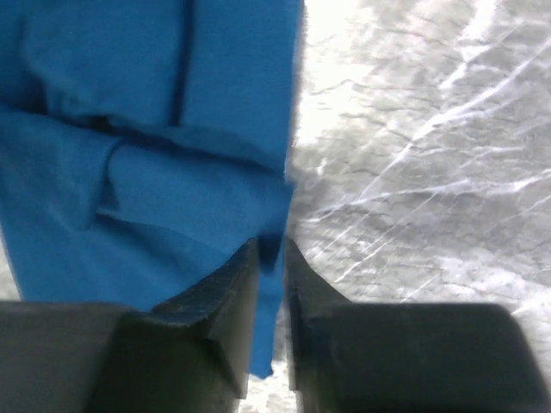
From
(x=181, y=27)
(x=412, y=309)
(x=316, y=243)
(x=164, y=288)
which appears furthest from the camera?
(x=164, y=288)

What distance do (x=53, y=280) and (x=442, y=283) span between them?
26.2 cm

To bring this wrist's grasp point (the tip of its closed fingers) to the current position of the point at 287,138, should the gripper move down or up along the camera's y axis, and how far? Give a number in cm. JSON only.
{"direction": "up", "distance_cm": 5.0}

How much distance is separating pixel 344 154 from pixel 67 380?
151 mm

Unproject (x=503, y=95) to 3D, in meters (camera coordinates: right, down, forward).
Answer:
(0.091, -0.045, 0.138)

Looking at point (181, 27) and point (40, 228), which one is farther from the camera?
point (40, 228)

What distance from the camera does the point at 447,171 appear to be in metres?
0.157

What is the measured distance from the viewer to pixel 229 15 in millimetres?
145

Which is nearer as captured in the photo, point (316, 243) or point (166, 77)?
point (166, 77)

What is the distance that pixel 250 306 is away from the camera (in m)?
0.114

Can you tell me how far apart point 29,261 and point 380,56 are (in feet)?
0.871

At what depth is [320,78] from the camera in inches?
6.06

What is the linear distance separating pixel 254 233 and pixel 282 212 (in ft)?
0.056

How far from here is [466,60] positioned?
136 millimetres

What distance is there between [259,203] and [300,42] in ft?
0.244

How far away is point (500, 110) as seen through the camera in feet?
0.462

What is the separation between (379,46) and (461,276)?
123mm

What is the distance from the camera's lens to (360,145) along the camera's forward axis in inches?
6.38

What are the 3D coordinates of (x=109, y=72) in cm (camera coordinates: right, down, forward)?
(-8.0, -6.1, 15.4)

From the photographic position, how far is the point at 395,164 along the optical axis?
0.530 ft

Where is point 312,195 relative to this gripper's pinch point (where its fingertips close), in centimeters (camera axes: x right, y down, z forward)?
(2.1, -2.3, 3.1)

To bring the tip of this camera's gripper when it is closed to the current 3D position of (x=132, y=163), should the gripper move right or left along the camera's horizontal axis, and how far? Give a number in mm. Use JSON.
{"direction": "left", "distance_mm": 68}

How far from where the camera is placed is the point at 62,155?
6.56 inches

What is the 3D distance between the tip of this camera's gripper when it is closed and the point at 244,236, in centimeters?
2.0

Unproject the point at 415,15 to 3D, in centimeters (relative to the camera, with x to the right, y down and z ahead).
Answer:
(5.3, -7.6, 13.5)

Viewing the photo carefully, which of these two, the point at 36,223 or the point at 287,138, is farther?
the point at 36,223

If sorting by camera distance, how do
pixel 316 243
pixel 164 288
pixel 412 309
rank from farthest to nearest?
pixel 164 288 > pixel 316 243 > pixel 412 309
